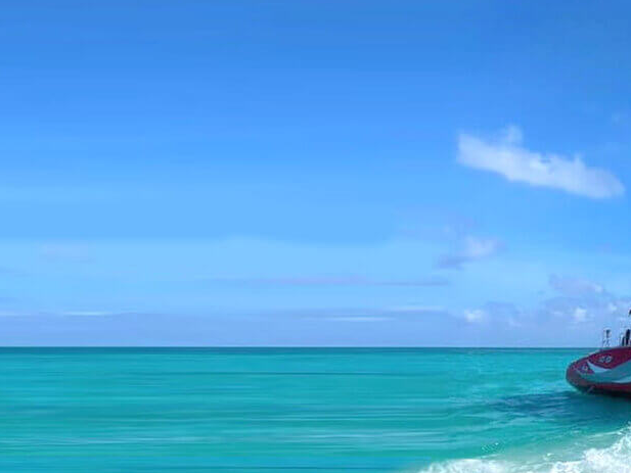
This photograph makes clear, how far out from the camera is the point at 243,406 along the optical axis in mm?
30158

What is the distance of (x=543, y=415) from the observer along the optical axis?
24.3 metres

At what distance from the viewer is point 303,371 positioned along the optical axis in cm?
6966

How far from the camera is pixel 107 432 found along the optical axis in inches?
856

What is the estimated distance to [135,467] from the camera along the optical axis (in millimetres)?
15031

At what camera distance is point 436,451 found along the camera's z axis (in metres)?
16.2

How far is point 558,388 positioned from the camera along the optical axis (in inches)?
1543

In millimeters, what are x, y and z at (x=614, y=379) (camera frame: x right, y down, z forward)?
(10922, 5269, 27005)

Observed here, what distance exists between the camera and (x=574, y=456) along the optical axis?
573 inches

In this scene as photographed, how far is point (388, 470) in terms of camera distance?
541 inches
